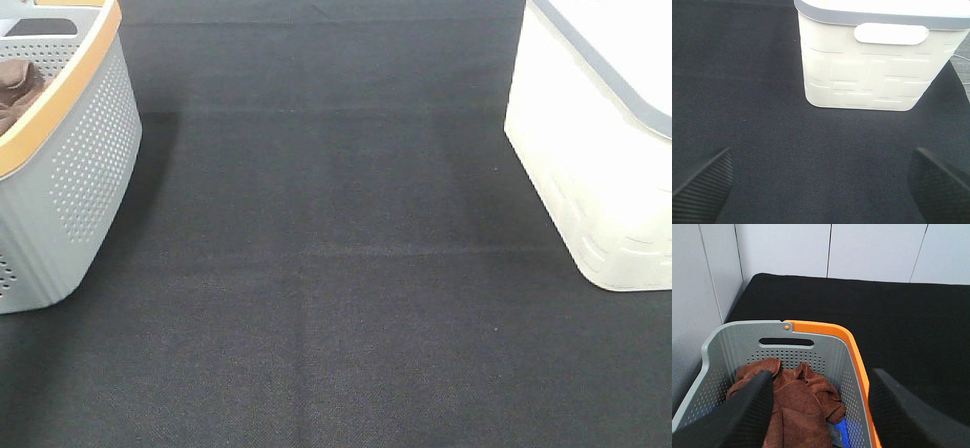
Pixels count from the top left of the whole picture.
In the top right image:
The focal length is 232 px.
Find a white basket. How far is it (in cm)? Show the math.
Position in the image: (872, 70)
Endpoints: (802, 55), (951, 55)
Apparent size = 951 - 802 = 149 px
True size ≈ 20.4 cm
Depth = focal length · true size / apparent size = 232 · 20.4 / 149 = 31.8 cm
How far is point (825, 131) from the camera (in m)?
0.387
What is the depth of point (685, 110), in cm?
39.9
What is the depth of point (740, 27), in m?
0.547
